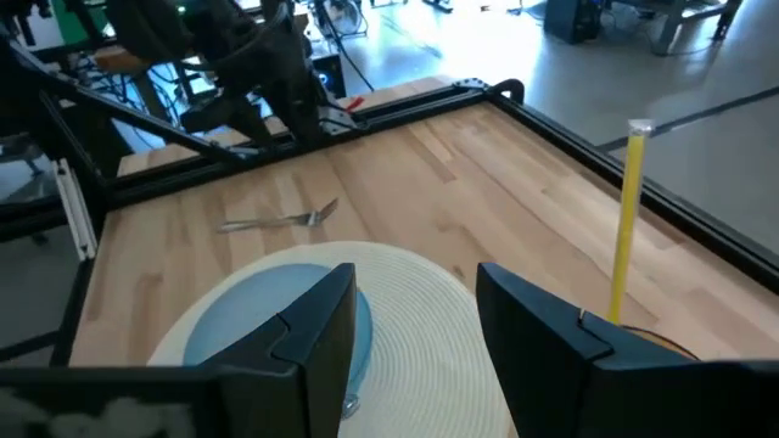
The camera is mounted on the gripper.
Does the yellow straw lie closer than 28 cm to the tips of the claw?
yes

